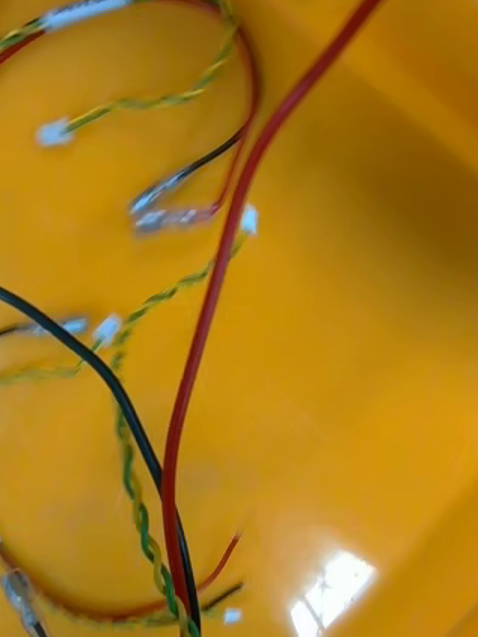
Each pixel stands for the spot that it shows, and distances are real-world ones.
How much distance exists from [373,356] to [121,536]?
0.110 m

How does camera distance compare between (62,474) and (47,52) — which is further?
(62,474)

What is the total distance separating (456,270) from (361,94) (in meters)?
0.063

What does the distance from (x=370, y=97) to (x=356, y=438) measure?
110 mm

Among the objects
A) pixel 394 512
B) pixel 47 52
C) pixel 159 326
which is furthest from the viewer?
pixel 394 512

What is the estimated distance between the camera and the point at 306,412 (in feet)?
0.675

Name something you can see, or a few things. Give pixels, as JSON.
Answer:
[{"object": "cable bin", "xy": [419, 349]}]

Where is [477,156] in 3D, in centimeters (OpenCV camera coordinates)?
(7.1, -4.8, 18.7)

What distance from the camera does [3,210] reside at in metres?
0.178

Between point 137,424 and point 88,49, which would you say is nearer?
point 88,49

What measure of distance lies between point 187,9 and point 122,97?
29mm

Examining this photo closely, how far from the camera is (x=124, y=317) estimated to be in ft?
0.623

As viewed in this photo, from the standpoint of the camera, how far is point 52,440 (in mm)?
197

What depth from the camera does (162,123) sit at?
178 millimetres

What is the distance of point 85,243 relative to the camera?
0.601 ft

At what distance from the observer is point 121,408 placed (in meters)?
0.197

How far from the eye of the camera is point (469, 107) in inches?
6.53

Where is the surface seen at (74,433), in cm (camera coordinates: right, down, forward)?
(-5.6, 3.9, 19.7)
